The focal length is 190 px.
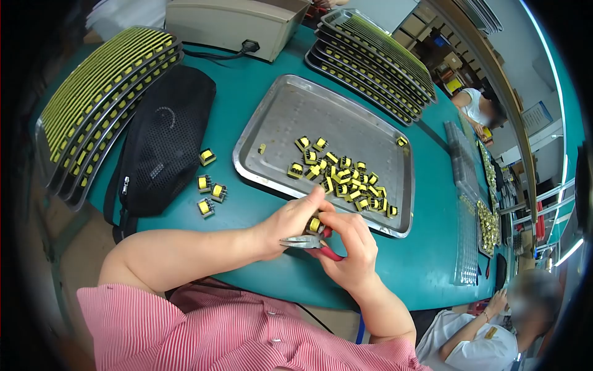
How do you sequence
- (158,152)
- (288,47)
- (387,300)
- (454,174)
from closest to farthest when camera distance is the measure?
1. (158,152)
2. (387,300)
3. (288,47)
4. (454,174)

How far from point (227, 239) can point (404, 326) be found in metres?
0.322

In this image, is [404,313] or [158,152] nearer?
[158,152]

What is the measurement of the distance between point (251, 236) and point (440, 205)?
1.898 feet

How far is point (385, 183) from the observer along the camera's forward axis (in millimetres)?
395

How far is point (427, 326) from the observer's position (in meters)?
0.523

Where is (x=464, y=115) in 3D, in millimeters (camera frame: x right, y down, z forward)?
(1379, -615, 1054)

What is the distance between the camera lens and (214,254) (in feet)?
0.593

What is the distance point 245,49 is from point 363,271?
1.522 feet

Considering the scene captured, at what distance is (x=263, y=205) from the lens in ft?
0.954

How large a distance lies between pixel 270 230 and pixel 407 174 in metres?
0.380

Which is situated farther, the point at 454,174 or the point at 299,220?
the point at 454,174

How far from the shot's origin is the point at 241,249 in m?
0.188

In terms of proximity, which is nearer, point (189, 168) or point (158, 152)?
point (158, 152)

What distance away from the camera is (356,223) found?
22.2 cm

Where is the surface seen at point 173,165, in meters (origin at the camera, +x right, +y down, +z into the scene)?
(-0.164, -0.029, 0.203)

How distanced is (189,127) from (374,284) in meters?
0.333

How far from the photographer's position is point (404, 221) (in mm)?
377

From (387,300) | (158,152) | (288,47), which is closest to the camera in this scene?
(158,152)

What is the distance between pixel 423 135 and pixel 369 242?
0.525 metres

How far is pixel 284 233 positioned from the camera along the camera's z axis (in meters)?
0.196

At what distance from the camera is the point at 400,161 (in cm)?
43.3

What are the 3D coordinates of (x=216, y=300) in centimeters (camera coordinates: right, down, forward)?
(-16.8, 22.3, 30.4)
